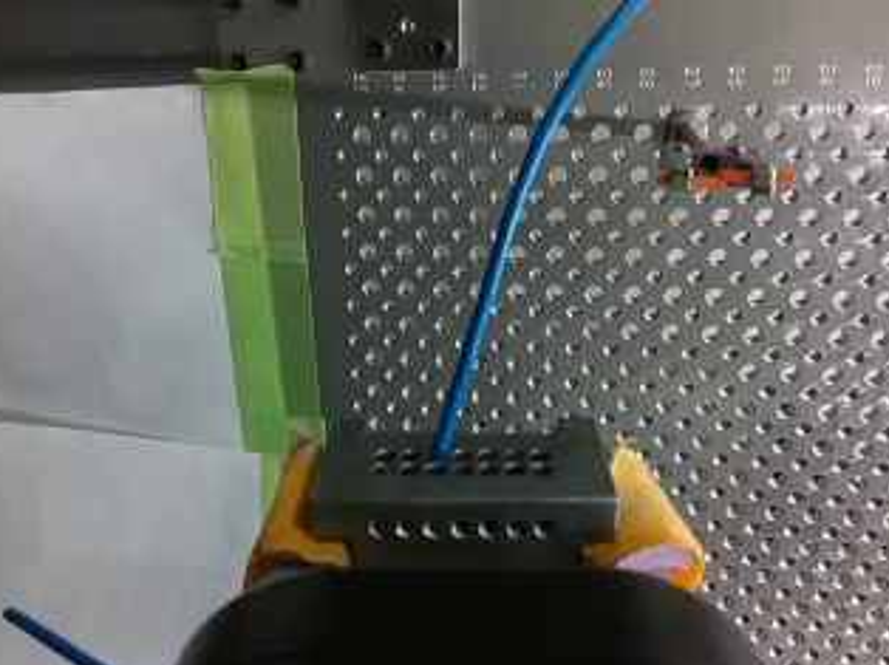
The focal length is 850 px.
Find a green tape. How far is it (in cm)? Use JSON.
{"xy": [250, 106], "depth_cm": 44.0}
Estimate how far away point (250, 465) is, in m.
0.515
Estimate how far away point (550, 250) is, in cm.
44.3
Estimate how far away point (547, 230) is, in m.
0.435
